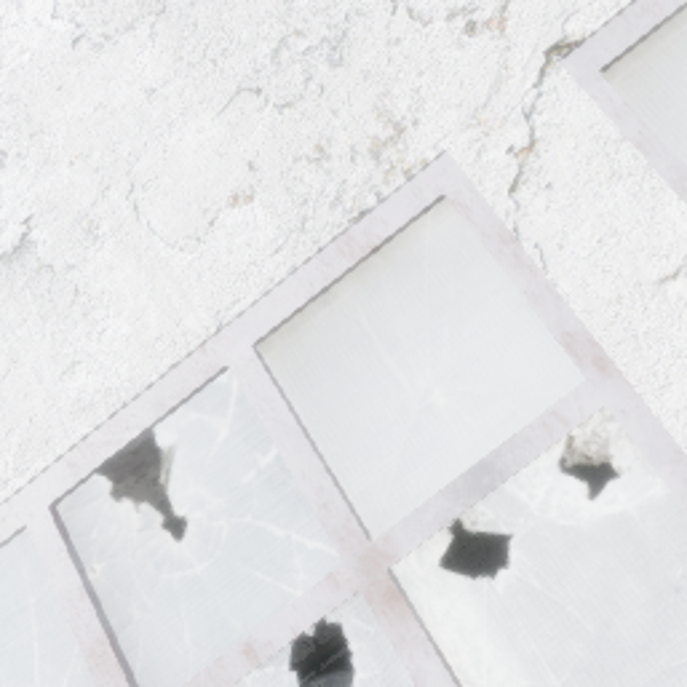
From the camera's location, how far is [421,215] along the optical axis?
3946 millimetres

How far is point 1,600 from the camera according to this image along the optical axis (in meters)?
13.0

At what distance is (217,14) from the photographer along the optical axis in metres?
4.36

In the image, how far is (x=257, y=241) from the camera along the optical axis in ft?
13.6

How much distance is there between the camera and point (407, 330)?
1320cm

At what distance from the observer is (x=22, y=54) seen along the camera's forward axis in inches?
189

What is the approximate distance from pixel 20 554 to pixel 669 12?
10617mm

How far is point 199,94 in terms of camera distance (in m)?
4.35

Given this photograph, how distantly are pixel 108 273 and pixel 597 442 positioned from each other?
719 inches

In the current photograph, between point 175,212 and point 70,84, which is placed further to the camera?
point 70,84

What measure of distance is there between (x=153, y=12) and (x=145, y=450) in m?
7.31

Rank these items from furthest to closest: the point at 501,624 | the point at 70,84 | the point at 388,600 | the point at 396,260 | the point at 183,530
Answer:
1. the point at 501,624
2. the point at 183,530
3. the point at 396,260
4. the point at 70,84
5. the point at 388,600

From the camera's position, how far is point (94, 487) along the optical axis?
11.2 metres

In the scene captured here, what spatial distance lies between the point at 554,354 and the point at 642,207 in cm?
1841

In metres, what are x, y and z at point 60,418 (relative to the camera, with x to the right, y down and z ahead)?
(-1.38, 0.32, 4.46)

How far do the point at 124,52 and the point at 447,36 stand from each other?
1814mm

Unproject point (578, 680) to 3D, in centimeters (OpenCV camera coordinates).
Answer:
(513, 700, 1944)

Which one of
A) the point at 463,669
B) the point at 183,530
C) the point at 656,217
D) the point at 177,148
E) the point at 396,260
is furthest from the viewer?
the point at 183,530

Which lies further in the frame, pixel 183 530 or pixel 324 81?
pixel 183 530

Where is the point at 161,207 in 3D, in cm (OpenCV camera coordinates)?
(-91, -72, 437)

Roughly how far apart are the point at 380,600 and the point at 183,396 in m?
1.31

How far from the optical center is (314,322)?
10.5m
